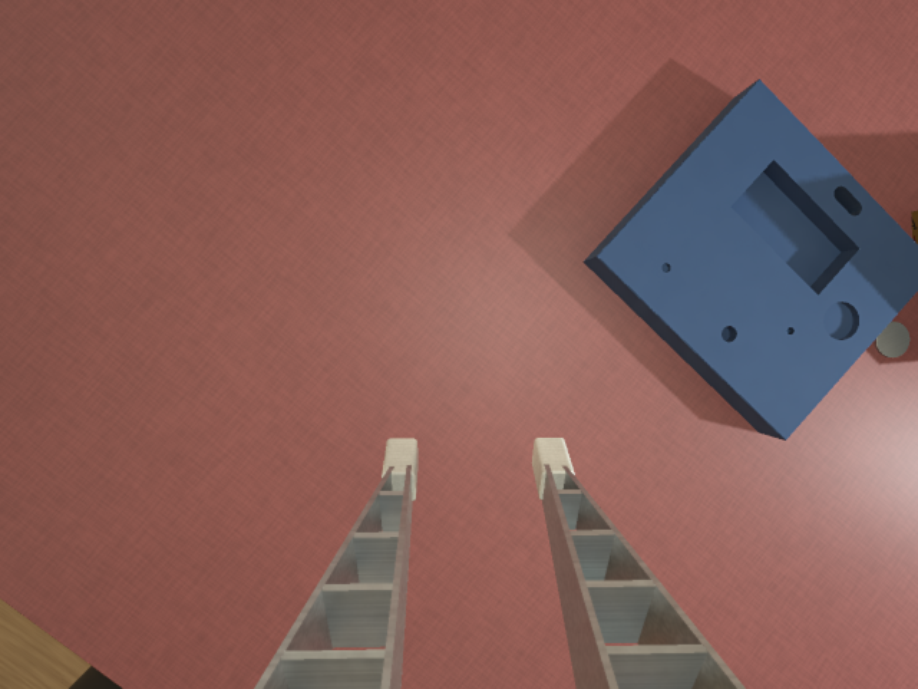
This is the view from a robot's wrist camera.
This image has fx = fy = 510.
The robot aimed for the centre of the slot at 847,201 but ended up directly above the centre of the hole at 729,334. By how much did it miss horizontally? 10.0 centimeters
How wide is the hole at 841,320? 2.1 centimeters
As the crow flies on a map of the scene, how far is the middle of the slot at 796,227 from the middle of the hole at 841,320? 5.8 centimeters
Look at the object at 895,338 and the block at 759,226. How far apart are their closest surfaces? 1.2 centimeters
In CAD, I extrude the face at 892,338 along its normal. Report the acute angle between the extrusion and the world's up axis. 0°
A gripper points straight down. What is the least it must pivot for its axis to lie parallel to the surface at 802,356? 90°
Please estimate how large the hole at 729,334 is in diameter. 0.9 centimeters
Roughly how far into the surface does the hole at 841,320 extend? 0.4 centimeters
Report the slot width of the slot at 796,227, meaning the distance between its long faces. 3.6 centimeters
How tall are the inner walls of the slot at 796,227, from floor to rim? 1.3 centimeters
